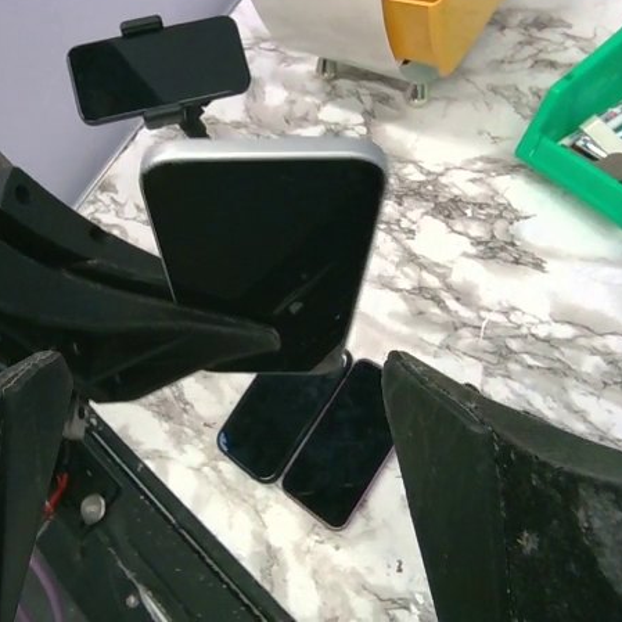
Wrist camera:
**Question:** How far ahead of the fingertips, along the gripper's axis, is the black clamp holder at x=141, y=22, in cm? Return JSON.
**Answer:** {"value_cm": 38.6}

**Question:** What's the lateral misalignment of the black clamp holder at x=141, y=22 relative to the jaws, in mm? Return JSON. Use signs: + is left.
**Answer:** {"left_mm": 78}

